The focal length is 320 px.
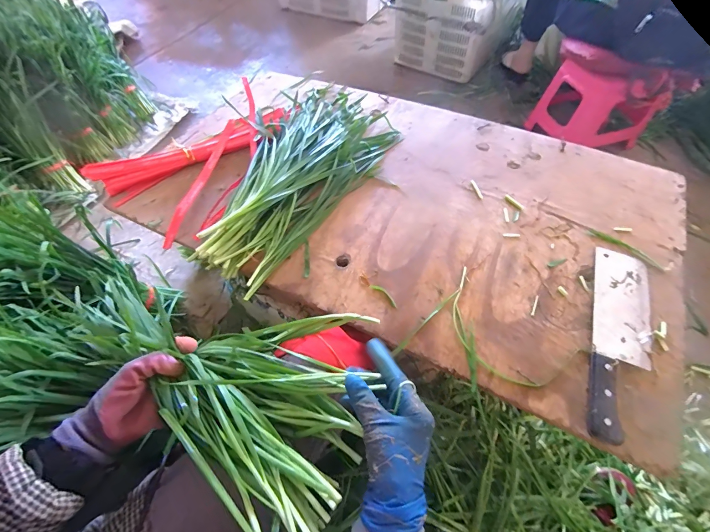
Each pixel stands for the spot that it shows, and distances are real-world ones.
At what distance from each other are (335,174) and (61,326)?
1.731 feet

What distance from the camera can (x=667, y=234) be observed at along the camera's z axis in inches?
19.37

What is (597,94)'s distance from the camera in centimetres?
104.4

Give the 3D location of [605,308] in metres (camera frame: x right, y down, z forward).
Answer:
(0.336, 0.057, 0.426)

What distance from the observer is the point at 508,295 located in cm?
44.4

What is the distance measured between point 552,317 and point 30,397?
68.7 centimetres

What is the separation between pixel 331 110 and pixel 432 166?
255 millimetres

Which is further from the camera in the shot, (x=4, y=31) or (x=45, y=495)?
(x=4, y=31)

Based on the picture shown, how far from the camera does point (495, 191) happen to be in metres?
0.546

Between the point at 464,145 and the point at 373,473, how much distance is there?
0.569m

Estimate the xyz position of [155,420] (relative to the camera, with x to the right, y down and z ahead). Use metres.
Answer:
(-0.225, 0.174, 0.359)

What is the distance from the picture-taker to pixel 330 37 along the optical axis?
6.089 ft

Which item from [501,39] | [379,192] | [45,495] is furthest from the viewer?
[501,39]

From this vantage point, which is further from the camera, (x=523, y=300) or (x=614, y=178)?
(x=614, y=178)

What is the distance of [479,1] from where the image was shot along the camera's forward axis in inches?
47.44

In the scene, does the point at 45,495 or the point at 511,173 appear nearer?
the point at 45,495

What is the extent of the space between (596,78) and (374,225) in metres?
1.051

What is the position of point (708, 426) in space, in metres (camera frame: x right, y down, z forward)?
(0.806, 0.365, 0.720)

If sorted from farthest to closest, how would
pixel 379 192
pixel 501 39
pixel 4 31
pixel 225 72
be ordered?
pixel 225 72 → pixel 501 39 → pixel 4 31 → pixel 379 192

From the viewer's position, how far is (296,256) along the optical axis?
49.3cm

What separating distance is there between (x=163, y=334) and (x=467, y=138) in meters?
0.616

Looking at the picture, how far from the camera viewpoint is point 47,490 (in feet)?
0.984

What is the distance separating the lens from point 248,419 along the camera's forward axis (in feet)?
1.068
